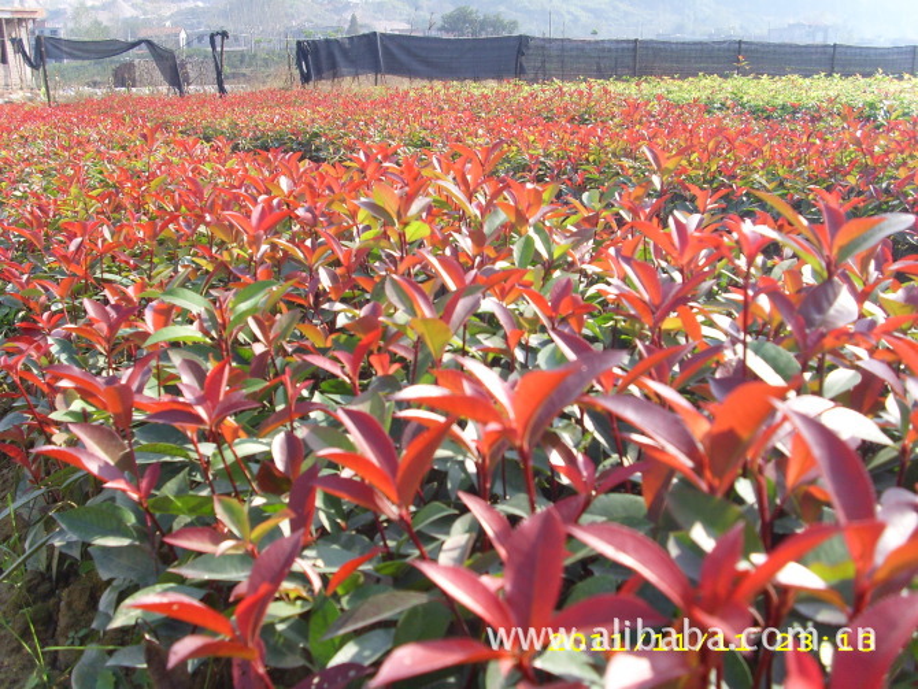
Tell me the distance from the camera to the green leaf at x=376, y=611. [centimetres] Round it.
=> 56 cm
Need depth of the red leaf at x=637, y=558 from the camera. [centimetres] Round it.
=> 55 cm
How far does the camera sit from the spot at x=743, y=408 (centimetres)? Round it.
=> 55 cm
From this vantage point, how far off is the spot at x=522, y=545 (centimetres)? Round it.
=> 55 cm
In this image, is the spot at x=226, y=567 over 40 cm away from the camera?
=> yes
